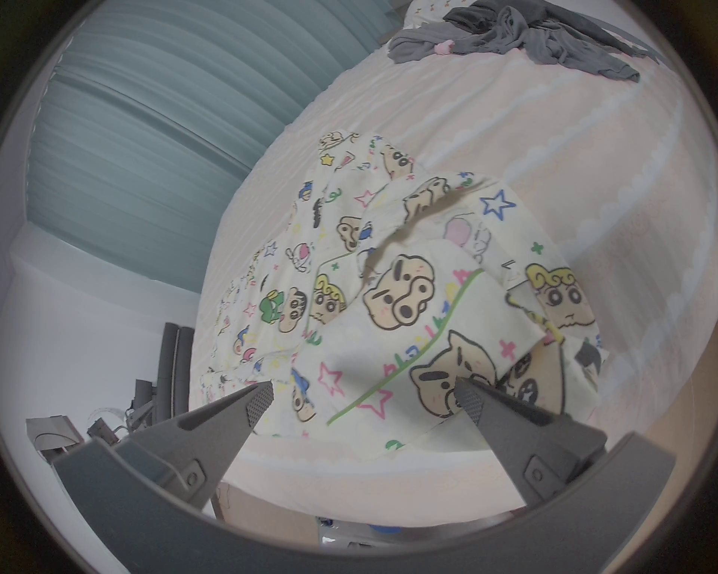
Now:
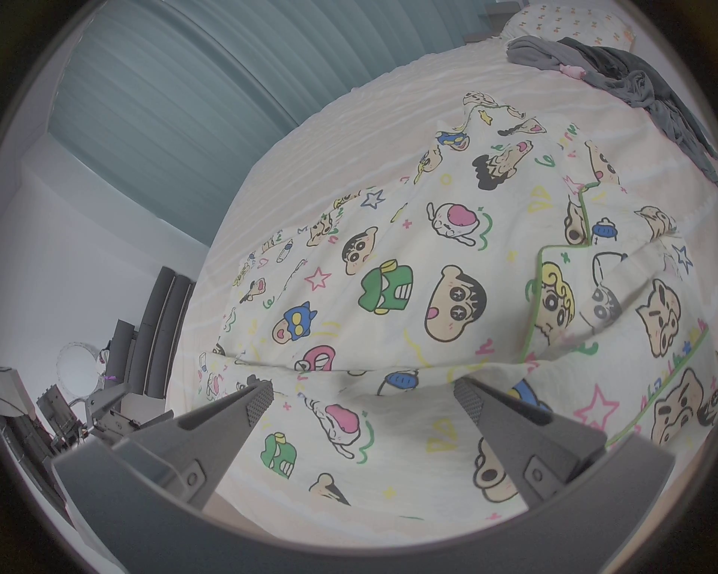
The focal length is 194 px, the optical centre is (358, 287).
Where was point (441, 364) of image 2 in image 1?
[285, 345]
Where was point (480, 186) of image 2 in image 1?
[314, 226]
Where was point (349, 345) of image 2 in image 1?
[260, 344]
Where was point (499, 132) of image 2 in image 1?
[335, 170]
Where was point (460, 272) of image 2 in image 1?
[296, 290]
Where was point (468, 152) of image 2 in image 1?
[311, 199]
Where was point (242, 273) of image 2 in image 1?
[219, 315]
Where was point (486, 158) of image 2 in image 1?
[318, 201]
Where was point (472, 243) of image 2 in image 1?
[305, 269]
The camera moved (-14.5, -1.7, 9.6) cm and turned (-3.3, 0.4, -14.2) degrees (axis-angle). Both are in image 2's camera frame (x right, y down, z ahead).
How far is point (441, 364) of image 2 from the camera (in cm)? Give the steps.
In image 1: (285, 345)
Lens distortion: too large to triangulate
Depth ~ 10.8 cm
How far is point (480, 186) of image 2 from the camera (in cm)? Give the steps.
In image 1: (314, 226)
Lens distortion: too large to triangulate
Depth ~ 14.2 cm
